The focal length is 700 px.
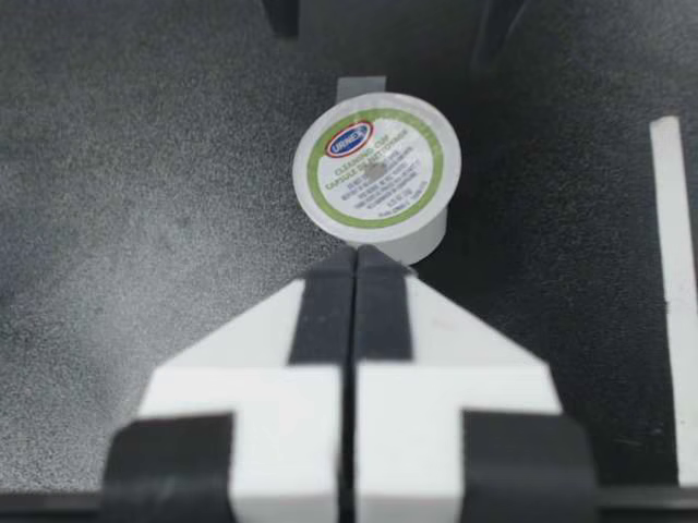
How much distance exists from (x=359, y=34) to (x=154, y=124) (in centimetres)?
8.7

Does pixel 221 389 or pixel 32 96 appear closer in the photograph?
pixel 221 389

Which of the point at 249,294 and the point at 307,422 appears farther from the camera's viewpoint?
the point at 249,294

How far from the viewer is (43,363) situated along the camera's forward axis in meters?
0.238

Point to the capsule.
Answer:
(376, 166)

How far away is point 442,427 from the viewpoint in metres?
0.066

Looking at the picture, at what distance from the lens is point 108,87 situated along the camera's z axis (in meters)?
0.279

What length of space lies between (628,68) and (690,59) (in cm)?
2.1

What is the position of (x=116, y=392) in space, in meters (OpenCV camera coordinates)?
(-0.076, 0.040, 0.229)

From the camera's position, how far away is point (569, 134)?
0.240m

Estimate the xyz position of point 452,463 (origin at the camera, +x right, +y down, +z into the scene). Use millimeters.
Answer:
(10, 17, 62)

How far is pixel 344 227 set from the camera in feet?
0.648

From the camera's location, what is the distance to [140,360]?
0.232 meters

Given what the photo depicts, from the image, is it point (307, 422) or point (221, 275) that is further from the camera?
point (221, 275)

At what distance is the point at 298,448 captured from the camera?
6.4 cm

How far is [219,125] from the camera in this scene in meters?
0.263

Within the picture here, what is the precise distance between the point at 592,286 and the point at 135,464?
0.184 metres

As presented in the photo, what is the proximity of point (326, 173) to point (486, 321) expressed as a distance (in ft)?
0.226
